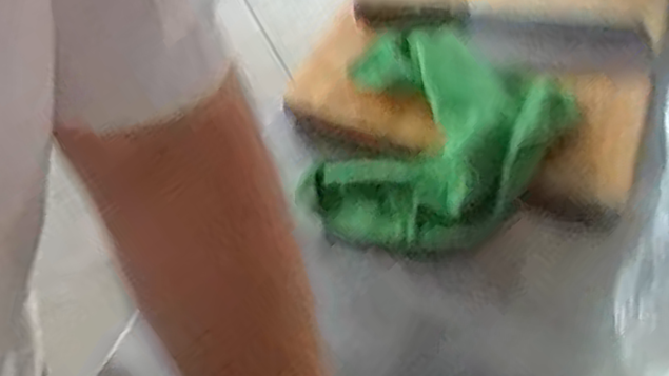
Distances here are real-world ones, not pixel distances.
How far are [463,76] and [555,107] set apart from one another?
9.0cm

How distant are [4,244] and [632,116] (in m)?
0.565

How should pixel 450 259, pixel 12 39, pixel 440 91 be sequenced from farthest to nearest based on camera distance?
1. pixel 440 91
2. pixel 450 259
3. pixel 12 39

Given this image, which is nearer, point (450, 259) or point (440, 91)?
point (450, 259)

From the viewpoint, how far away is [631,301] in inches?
21.40

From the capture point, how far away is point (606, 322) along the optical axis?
0.548 metres

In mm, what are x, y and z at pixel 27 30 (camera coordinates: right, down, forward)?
(-102, -53, 266)

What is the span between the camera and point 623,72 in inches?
29.67

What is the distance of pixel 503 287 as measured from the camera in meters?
0.587

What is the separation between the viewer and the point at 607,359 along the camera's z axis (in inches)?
21.12

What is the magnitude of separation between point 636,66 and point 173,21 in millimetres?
588

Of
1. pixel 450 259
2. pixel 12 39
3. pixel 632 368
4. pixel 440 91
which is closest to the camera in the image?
pixel 12 39

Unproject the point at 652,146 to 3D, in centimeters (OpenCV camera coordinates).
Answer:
(28.4, -3.7, 67.3)

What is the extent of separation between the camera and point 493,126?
25.21 inches

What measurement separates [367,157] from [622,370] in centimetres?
26.9

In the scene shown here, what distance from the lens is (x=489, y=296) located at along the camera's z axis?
59.0 cm

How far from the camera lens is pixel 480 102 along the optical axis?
25.64 inches

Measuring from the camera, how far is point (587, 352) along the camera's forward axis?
1.785 feet

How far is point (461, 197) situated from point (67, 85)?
383 mm

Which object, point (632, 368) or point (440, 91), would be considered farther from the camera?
point (440, 91)

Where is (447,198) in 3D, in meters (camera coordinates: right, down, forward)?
(0.092, 0.009, 0.622)

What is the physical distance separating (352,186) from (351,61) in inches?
5.81

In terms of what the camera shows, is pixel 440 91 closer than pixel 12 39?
No
